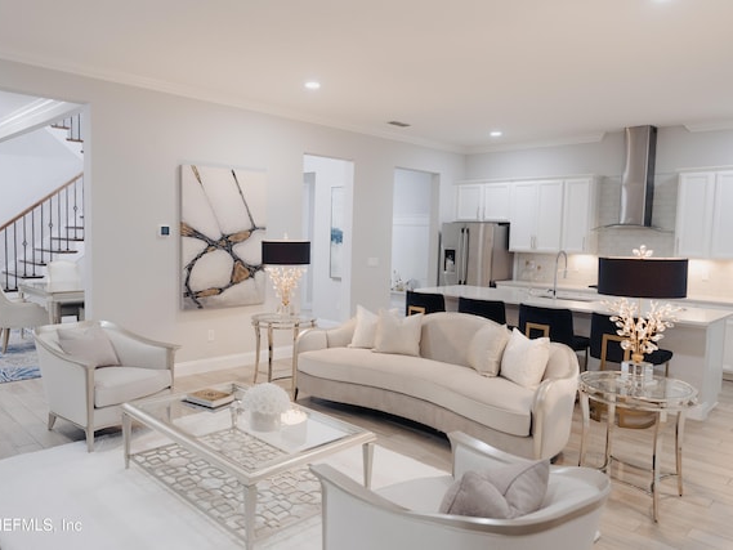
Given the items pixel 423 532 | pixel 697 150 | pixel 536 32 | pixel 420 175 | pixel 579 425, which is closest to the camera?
pixel 423 532

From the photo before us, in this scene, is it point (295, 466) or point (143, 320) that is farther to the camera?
point (143, 320)

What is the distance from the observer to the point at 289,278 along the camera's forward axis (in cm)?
545

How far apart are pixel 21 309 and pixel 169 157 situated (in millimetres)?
2766

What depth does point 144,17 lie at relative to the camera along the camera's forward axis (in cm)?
358

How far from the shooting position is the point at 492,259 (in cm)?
790

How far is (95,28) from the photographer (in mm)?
3806

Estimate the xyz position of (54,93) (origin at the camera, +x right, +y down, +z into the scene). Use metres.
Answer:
(-2.61, -1.52, 4.55)

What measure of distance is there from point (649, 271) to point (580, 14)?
163 cm

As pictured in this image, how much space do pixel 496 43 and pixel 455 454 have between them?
2928 millimetres

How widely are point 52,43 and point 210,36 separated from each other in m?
1.28

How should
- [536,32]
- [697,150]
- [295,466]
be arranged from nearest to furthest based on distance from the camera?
[295,466], [536,32], [697,150]

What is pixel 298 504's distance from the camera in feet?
9.80

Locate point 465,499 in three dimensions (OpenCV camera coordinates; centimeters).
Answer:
(31, 70, 174)

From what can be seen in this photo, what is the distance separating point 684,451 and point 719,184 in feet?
11.7

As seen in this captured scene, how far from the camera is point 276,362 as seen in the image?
6.30 m

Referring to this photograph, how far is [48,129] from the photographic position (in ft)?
29.4

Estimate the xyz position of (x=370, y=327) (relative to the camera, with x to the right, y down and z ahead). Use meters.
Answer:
(0.03, 0.47, 4.90)

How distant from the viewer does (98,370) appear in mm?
3924

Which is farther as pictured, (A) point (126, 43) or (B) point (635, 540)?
(A) point (126, 43)

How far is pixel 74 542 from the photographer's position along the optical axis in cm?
258

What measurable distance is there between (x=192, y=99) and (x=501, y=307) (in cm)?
362

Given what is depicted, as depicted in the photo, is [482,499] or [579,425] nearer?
[482,499]
